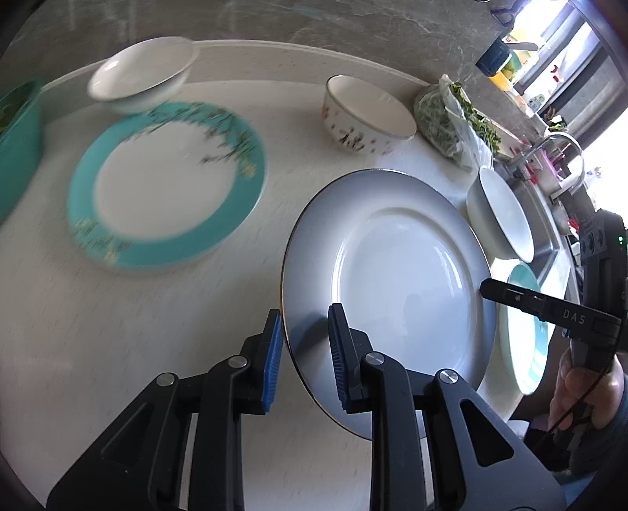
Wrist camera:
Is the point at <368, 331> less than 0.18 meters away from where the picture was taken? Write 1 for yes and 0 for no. 1
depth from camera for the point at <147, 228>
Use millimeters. The point at <147, 228> is at a depth of 150 millimeters.
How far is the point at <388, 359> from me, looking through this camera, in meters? The distance from the camera to the point at <388, 359> is 0.077 meters.
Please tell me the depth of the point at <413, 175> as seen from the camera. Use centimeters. The distance from the camera to the point at <413, 175> is 28.4 centimeters.
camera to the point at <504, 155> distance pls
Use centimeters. In camera coordinates, the point at <504, 155> has a depth of 58.9 centimeters.
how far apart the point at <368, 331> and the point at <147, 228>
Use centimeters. From the point at <368, 331> to the point at <147, 228> it is 16.8 centimeters.
